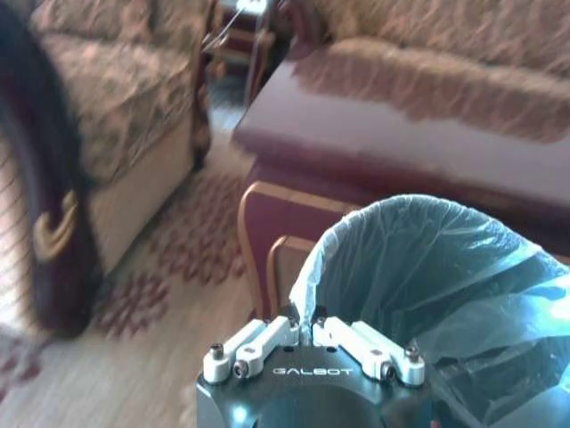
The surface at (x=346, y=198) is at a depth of 63 cm.
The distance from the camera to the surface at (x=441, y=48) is 197 cm.
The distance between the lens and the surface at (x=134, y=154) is 83 cm.
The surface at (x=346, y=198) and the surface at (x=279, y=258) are 22 cm apart.
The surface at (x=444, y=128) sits 71 cm from the camera.
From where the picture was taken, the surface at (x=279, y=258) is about 75 cm away.
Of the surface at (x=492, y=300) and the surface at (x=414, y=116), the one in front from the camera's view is the surface at (x=492, y=300).
